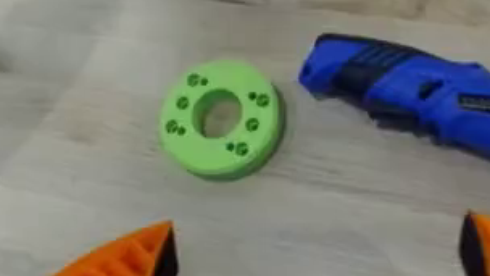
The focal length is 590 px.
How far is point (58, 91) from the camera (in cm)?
47.7
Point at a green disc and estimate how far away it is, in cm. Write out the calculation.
Pixel: (220, 158)
Opposite edges: (180, 162), (264, 77)
Apparent size = sqrt((264 - 180)^2 + (162 - 77)^2) = 120 px
Real size: about 8.4 cm
Distance from the camera = focal length * real size / apparent size = 590 * 8.4 / 120 = 41.3 cm
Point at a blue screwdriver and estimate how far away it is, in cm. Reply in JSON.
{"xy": [423, 94], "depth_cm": 37.0}
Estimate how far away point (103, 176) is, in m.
0.447
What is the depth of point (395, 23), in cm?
43.0
